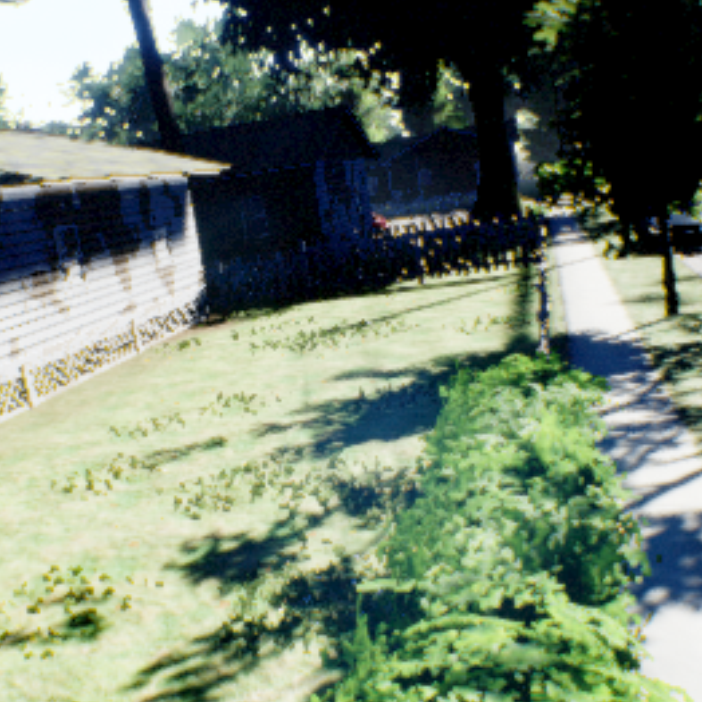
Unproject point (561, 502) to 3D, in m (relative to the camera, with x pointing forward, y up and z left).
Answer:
(4.76, -0.80, -1.11)

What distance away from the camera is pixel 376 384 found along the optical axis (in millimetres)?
15209

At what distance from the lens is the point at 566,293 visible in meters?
21.2

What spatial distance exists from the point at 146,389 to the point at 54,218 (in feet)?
14.9

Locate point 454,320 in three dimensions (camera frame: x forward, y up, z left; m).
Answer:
(20.33, 0.76, -2.32)

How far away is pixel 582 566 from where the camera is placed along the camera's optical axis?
3.98 metres

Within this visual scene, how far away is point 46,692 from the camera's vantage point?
22.0 ft

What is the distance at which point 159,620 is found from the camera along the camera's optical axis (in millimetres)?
7654

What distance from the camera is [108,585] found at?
8499 millimetres

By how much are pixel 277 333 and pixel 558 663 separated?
19.1 m

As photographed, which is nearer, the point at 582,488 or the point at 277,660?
the point at 582,488

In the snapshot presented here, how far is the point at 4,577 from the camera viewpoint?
901cm

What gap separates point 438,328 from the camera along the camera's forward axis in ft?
64.4

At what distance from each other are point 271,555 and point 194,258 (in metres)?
18.4

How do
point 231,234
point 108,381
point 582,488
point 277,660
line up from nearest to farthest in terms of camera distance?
point 582,488 → point 277,660 → point 108,381 → point 231,234

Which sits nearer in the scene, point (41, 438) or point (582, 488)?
point (582, 488)

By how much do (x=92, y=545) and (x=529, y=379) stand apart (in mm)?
5257

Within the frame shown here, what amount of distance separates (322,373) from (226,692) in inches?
412

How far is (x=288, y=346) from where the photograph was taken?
64.9 ft

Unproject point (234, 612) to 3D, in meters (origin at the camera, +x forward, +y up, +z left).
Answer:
(7.42, -2.24, 1.04)

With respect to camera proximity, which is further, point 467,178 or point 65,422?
point 467,178

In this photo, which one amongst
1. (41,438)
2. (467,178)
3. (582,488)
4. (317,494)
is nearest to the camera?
(582,488)

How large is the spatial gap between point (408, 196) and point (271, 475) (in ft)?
229
